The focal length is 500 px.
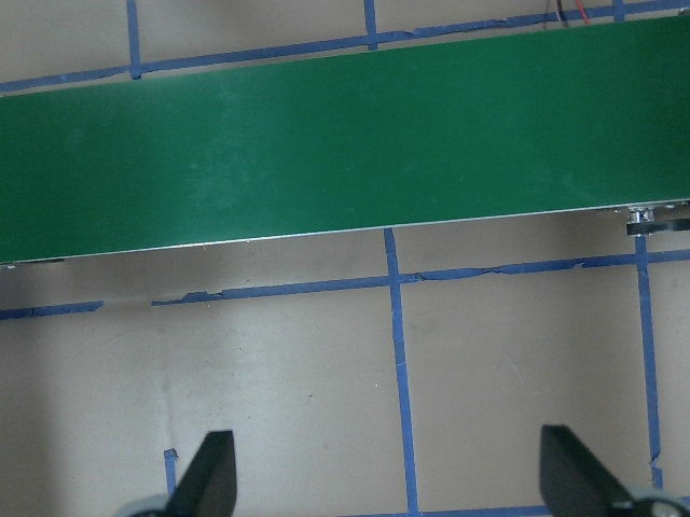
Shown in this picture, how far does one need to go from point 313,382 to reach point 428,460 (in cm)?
14.0

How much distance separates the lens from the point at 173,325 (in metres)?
0.52

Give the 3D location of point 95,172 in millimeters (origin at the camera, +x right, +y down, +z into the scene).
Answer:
(-224, -75, 441)

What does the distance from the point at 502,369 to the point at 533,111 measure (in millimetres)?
248

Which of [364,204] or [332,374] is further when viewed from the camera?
[332,374]

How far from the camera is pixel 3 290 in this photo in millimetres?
533

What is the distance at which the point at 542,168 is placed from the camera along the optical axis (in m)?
0.42

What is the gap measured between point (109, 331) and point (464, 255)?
37.7 cm

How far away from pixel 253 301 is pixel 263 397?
0.10 m

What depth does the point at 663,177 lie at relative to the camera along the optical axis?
411mm

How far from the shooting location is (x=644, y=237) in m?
0.48

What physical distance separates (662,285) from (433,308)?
22.1 centimetres

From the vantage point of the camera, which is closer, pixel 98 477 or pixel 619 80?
pixel 619 80

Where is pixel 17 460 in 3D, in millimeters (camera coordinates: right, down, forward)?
(-358, 219, 536)

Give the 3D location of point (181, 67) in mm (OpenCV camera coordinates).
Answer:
(-172, -196, 511)

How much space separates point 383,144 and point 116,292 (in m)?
0.32

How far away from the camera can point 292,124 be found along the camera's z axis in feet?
1.41

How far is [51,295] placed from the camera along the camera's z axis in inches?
20.83

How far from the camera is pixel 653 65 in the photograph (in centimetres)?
41.1

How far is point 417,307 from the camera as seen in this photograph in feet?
1.65

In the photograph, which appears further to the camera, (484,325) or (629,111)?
(484,325)
